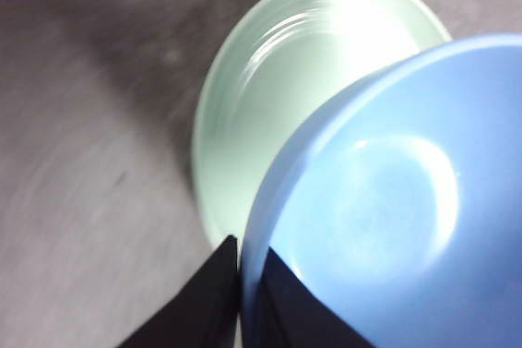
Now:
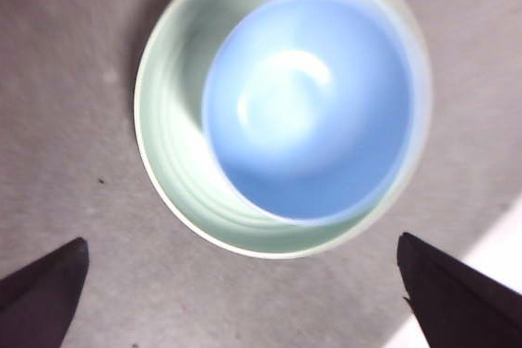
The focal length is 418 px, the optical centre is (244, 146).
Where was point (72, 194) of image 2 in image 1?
[82, 187]
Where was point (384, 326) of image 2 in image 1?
out of view
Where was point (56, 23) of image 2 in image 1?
out of view
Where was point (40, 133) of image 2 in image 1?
[65, 100]
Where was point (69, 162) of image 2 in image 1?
[91, 145]
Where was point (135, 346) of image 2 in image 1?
out of view
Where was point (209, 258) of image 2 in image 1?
hidden
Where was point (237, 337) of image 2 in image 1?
out of view
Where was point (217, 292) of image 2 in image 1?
hidden
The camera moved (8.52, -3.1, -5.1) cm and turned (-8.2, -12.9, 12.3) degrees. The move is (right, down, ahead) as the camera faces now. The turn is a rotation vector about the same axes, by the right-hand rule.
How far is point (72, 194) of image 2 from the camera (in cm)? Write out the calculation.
Match in image 1: (82, 187)
Lens distortion: small
Without the rotation = (82, 187) rotated by (8.2, 12.9, -12.3) degrees = (189, 148)
Parallax in x = 189 − 72 = 117 px
Pixels from centre = 189 − 244 = -55 px
Depth = (focal length × move right − pixels from centre × move ahead) ÷ parallax = (418 × 8.52 − (-55) × (-5.1)) ÷ 117 = (3561.36 − 280.5) ÷ 117 = 3280.86 ÷ 117 = 28.0 cm
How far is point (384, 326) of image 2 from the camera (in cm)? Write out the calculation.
Match in image 1: out of view, so can't triangulate
Estimated depth ≈ 34.7 cm
